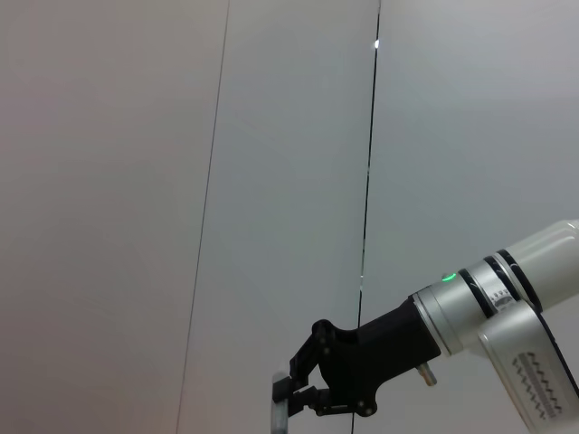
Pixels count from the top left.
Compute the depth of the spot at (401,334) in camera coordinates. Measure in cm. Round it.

48 centimeters

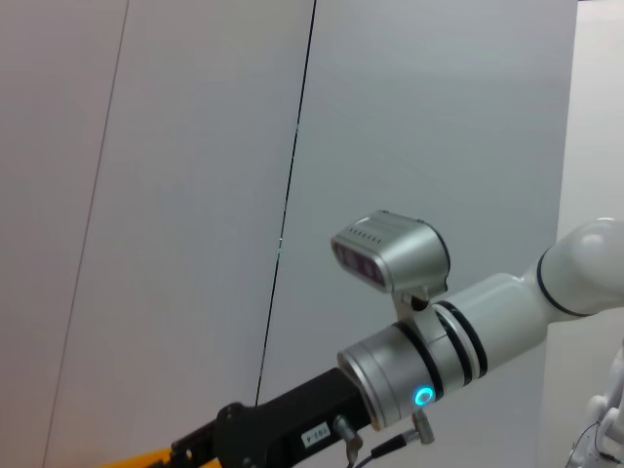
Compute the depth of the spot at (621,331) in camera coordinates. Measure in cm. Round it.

238 centimeters

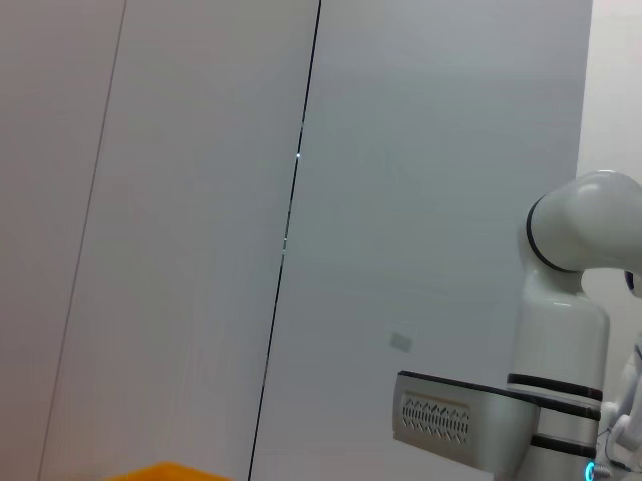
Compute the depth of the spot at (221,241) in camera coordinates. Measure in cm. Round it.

78 centimeters

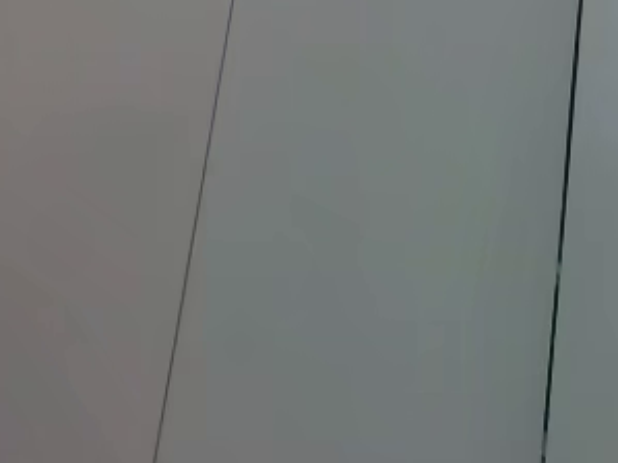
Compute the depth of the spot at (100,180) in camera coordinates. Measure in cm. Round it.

62 centimeters

